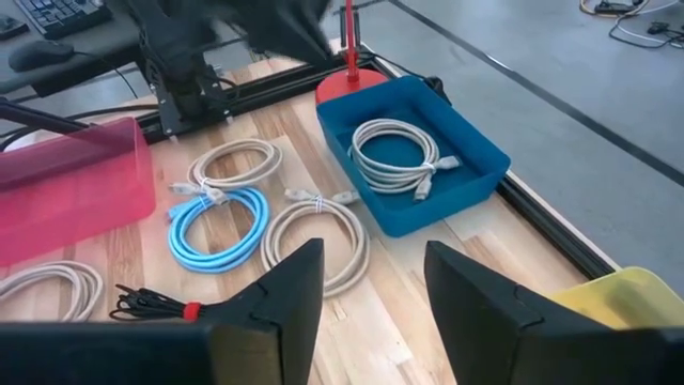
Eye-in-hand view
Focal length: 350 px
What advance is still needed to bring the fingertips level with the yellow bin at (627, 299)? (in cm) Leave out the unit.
19.9
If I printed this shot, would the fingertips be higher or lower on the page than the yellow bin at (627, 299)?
higher
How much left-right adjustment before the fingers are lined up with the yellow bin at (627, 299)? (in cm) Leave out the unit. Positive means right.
+28.4
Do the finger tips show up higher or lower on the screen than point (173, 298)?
higher
